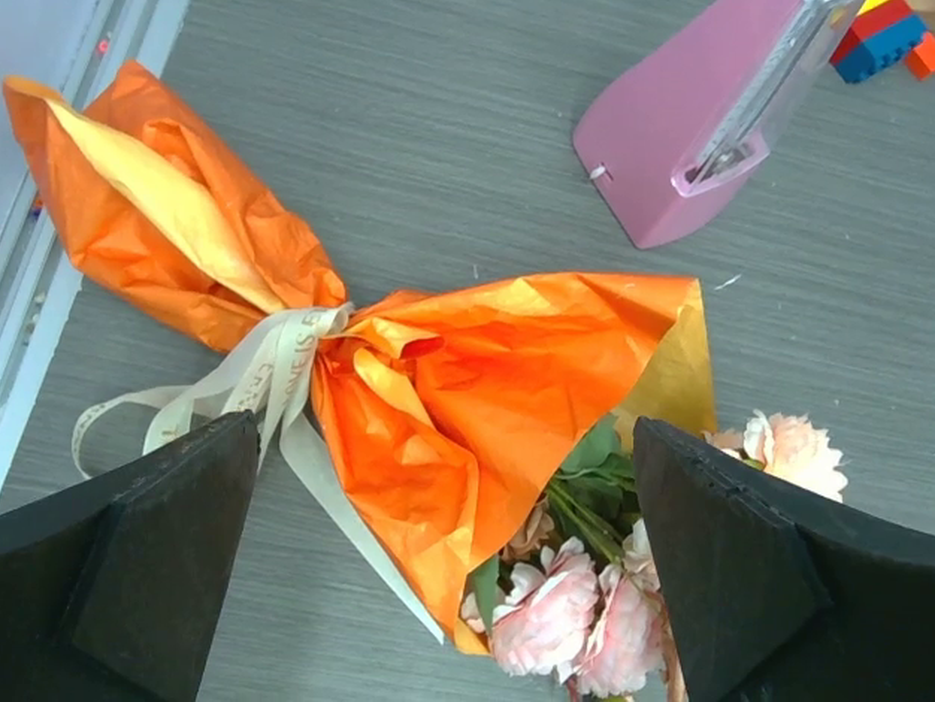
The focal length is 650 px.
In photo terms, if a rope tied to the cream ribbon located at [262, 377] is pulled leftwards, does the cream ribbon located at [262, 377] move away from the centre or toward the centre?
=> away from the centre
If the gripper pushed the cream ribbon located at [262, 377] sideways away from itself, which way would the cream ribbon located at [262, 377] slide, left or right, from the camera's view?
=> left
